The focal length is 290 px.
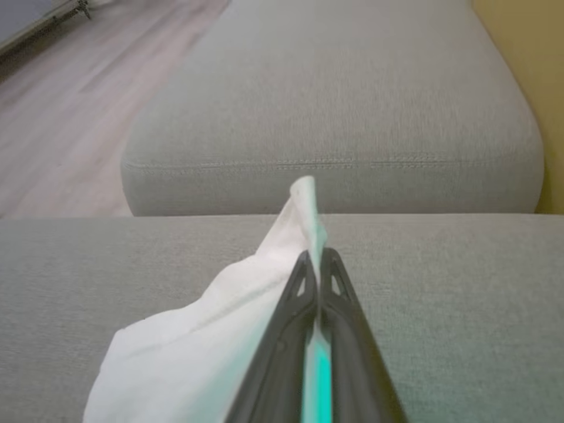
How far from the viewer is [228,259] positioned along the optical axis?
0.21m

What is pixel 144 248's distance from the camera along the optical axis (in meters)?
0.24

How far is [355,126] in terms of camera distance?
12.45 inches

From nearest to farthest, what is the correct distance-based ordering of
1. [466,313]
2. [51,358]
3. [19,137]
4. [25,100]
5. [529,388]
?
[529,388] < [466,313] < [51,358] < [19,137] < [25,100]

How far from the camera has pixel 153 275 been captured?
0.22 metres

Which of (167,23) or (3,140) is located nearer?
(3,140)

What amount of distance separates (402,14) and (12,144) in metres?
1.62

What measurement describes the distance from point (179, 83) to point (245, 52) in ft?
0.36

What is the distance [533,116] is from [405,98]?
13.8cm

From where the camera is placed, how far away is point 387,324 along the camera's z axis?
0.15 meters

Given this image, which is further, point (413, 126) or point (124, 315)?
point (413, 126)

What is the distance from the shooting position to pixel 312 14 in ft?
1.65

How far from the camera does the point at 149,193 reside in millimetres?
371

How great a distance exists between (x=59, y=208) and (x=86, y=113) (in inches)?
23.48

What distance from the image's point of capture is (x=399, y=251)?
0.19 meters

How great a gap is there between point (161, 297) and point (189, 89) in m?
0.33

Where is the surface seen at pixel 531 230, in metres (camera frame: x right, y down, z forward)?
(0.171, 0.012, 0.178)

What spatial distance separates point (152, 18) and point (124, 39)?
32.1 cm

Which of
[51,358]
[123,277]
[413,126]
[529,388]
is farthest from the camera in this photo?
[413,126]

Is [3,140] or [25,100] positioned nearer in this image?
[3,140]

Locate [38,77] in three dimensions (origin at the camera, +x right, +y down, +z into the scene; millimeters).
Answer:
(-1450, -800, 1892)

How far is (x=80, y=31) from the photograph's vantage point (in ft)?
7.83

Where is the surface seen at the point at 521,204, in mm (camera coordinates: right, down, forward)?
(253, -9, 278)
